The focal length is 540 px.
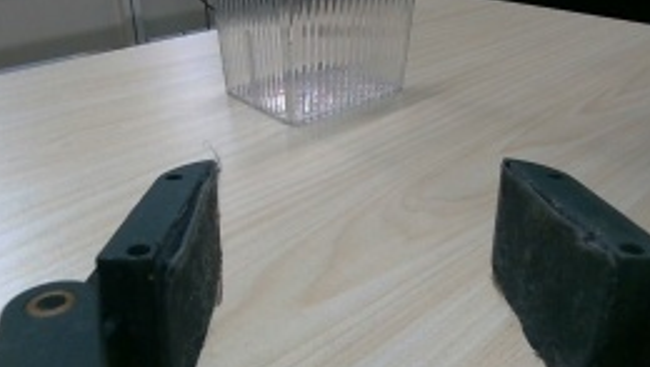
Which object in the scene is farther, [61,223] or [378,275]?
[61,223]

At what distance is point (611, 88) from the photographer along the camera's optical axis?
0.38 m

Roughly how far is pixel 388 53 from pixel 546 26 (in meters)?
0.26

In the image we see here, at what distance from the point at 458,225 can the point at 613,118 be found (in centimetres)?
16.9

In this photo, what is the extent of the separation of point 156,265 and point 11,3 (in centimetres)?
159.2

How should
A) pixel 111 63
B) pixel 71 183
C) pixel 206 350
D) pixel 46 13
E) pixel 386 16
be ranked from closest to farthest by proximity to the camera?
pixel 206 350
pixel 71 183
pixel 386 16
pixel 111 63
pixel 46 13

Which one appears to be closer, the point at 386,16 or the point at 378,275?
the point at 378,275

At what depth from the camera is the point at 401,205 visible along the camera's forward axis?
0.814 feet

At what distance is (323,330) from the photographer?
18.2 cm

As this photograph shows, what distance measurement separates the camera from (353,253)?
0.22 meters

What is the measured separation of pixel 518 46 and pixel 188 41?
0.29m

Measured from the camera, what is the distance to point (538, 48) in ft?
1.51

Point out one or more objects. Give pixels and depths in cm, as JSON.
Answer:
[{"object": "box", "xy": [318, 11], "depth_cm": 29.4}]

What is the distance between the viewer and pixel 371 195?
0.841 ft

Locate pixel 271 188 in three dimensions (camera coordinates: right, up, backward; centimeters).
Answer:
(-2.6, -0.2, -26.2)

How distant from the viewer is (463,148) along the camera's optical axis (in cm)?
30.0

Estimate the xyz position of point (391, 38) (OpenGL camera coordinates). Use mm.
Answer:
(42, 91, -339)

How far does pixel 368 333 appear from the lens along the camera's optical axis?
181 mm
